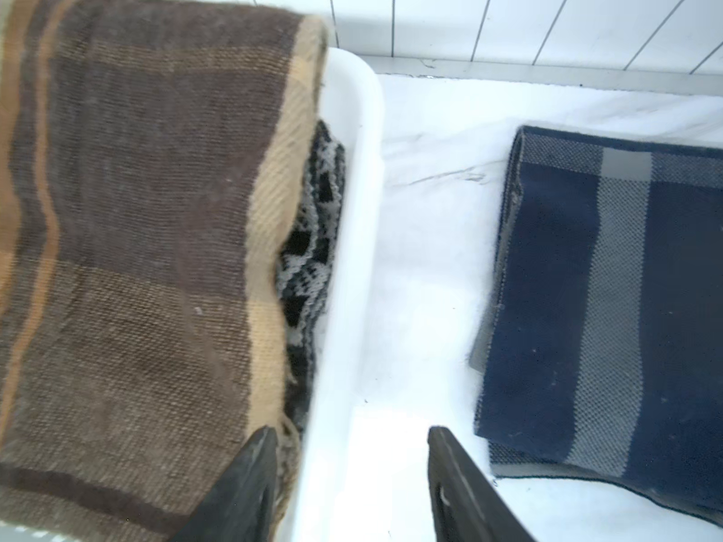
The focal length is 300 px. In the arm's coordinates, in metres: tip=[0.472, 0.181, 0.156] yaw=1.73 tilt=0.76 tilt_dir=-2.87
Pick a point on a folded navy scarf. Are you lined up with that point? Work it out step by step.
Folded navy scarf: pixel (633, 305)
Going straight down, the gripper lands at: (375, 401)
Gap right in the image ≈ 0.171 m
Gap up in the image ≈ 0.061 m
Image right, in the arm's axes = (cos(yaw), sin(yaw)) = (cos(1.73), sin(1.73)) = (-0.159, 0.987)
Image up, in the arm's axes = (-sin(yaw), cos(yaw)) = (-0.987, -0.159)
Move = gap right × image right + gap up × image up = 0.171 × (-0.159, 0.987) + 0.061 × (-0.987, -0.159) = (-0.087, 0.159) m
Target = tip + move = (0.472, 0.181) + (-0.087, 0.159) = (0.385, 0.340) m
Length of the move = √((-0.087)² + 0.159²) = 0.181 m
Lined up (within 0.02 m)? 0.181 ≥ 0.02, so no
